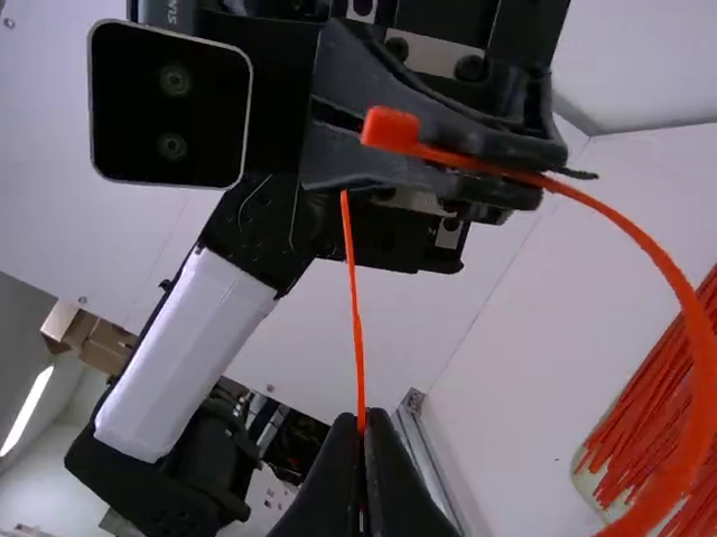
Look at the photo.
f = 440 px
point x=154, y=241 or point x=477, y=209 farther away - point x=154, y=241
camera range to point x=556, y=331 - 66.7 centimeters
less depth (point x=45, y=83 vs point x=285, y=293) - point x=285, y=293
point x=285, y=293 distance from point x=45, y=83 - 77.4 centimeters
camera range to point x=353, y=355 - 89.1 centimeters
